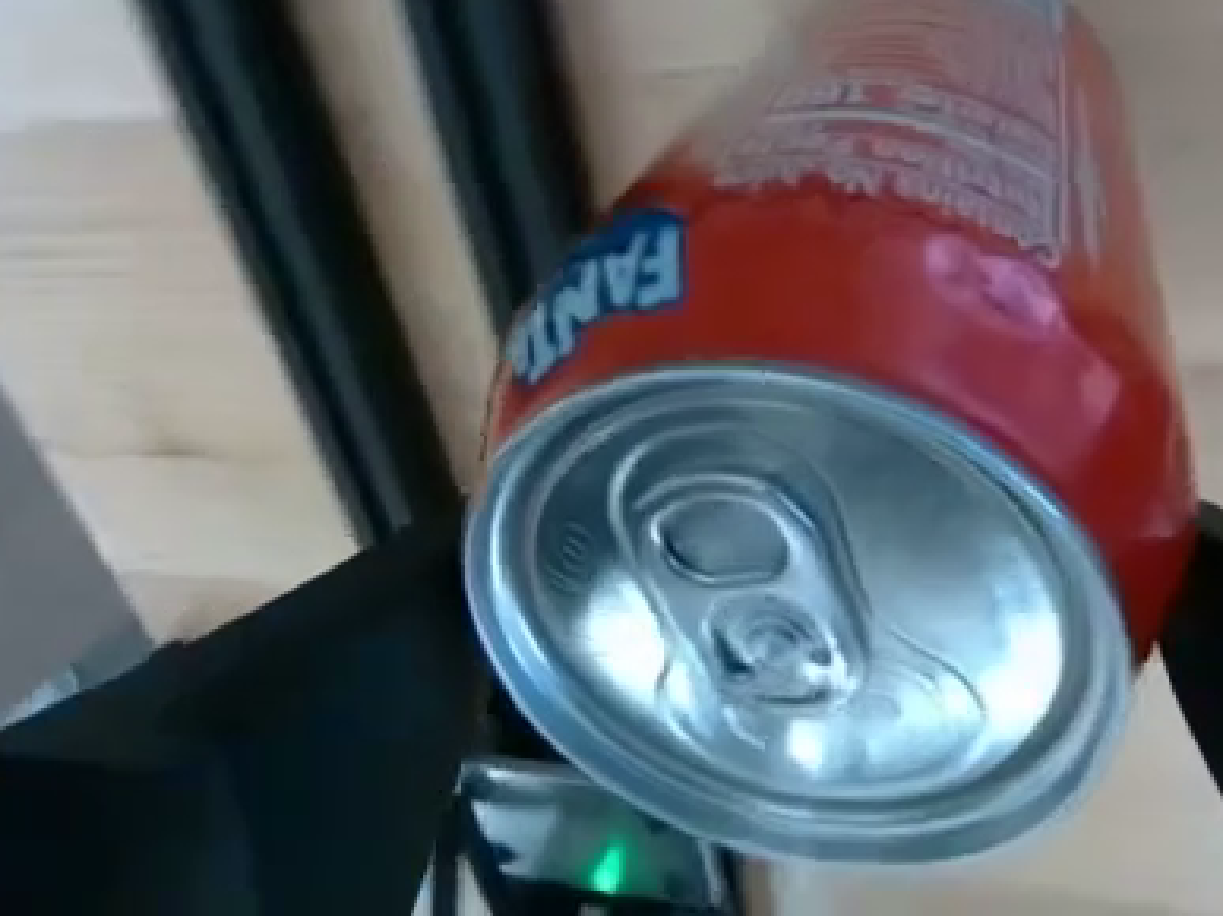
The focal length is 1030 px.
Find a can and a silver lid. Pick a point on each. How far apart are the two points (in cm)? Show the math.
Can: pixel (829, 516), depth ≈ 8.1 cm
Silver lid: pixel (794, 598), depth ≈ 8.6 cm
Difference in the image plane ≈ 0.8 cm
Depth difference = 8.6 − 8.1 = 0.5 cm
Distance = √(difference in the image plane² + depth difference²) = √(0.8² + 0.5²) = 0.9 cm
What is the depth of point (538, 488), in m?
0.084
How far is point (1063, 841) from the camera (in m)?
0.274
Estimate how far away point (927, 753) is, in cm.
9.0
